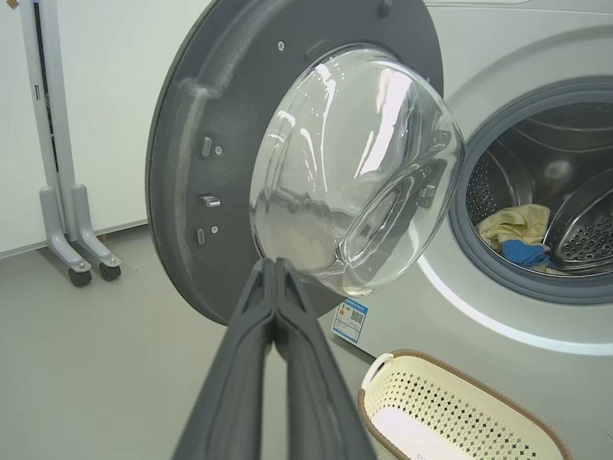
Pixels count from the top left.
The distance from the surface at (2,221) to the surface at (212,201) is 0.925 m.
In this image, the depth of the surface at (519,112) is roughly 0.476 m.
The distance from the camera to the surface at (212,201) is 0.267 m.
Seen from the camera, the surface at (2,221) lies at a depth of 0.785 m.
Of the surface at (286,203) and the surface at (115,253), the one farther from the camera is the surface at (115,253).
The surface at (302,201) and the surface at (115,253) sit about 0.901 m from each other.
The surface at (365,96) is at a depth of 0.303 m.
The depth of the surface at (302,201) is 0.306 m.
